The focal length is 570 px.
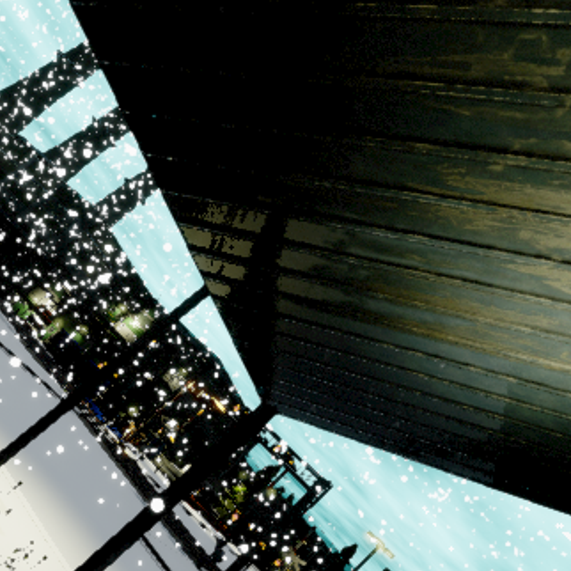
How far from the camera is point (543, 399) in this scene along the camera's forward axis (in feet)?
20.5

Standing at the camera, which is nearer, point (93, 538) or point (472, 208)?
point (472, 208)

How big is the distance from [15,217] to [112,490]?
5344 centimetres

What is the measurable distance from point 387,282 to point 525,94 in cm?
238

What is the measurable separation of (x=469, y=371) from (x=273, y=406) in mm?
4407

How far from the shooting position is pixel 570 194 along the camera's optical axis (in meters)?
4.23

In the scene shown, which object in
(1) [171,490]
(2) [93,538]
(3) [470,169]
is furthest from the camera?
(2) [93,538]

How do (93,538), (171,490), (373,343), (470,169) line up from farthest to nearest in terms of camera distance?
1. (93,538)
2. (171,490)
3. (373,343)
4. (470,169)

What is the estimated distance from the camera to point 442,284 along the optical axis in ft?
18.2

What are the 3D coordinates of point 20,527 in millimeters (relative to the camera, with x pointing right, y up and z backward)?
(-5648, -5155, -11198)

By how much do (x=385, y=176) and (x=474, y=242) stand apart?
0.94 metres

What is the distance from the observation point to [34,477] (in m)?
16.5

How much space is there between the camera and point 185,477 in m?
9.43

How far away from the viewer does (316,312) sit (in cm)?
692

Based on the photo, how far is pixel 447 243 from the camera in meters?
5.11

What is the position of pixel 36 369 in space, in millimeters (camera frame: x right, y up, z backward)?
(-16993, -5912, -37790)

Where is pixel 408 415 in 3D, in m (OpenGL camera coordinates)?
(1.77, -1.91, -7.99)

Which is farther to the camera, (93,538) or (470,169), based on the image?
(93,538)

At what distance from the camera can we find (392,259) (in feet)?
18.3

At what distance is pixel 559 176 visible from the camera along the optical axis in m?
4.16

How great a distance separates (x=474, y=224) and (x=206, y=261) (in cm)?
341

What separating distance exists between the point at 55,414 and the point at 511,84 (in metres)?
10.2

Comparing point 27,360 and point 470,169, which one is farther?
point 27,360
